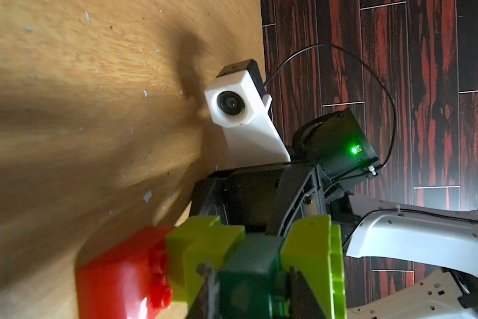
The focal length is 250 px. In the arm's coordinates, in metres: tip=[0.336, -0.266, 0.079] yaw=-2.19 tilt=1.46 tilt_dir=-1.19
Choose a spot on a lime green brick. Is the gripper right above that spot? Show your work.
Lime green brick: pixel (321, 271)
Going straight down, the gripper lands at: (124, 284)
Gap right in the image ≈ 0.009 m
Gap up in the image ≈ 0.005 m
Image right, in the arm's axes = (cos(yaw), sin(yaw)) = (cos(-2.19), sin(-2.19)) = (-0.580, -0.814)
Image up, in the arm's axes = (-sin(yaw), cos(yaw)) = (0.814, -0.580)
Move = gap right × image right + gap up × image up = 0.009 × (-0.580, -0.814) + 0.005 × (0.814, -0.580) = (-0.001, -0.010) m
Target = tip + move = (0.336, -0.266) + (-0.001, -0.010) = (0.335, -0.276) m
Length of the move = √((-0.001)² + (-0.010)²) = 0.010 m
Lined up (within 0.02 m)? 0.010 < 0.02, so yes
